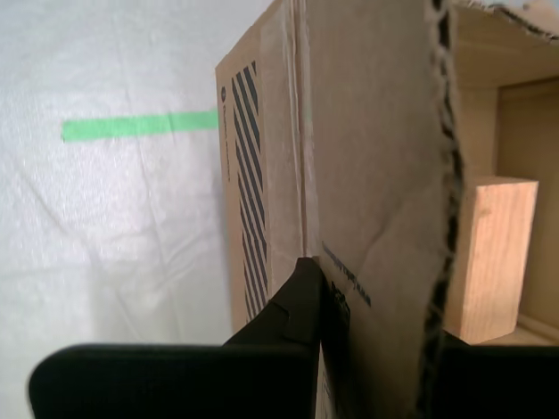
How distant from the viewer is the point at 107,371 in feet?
0.11

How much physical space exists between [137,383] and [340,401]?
6.2 centimetres

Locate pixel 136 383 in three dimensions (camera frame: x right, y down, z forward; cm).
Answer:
(-1.4, 1.7, 3.5)

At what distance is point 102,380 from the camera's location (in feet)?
0.11

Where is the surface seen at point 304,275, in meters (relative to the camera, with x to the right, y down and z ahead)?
(0.006, 0.017, 0.087)

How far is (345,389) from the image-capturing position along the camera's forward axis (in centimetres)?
7.7

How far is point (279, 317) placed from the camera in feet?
0.21

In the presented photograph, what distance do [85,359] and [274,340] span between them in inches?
1.19

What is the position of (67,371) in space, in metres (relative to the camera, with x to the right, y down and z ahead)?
(-0.021, 0.016, 0.034)

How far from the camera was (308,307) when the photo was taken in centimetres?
7.0

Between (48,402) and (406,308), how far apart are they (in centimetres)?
4.7

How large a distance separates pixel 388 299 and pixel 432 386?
0.02 m

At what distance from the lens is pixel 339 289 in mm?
81

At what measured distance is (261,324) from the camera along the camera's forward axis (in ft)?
0.21

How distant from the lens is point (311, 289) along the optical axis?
0.08 metres

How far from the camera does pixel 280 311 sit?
6.8cm

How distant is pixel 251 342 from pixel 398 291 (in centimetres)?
2.5
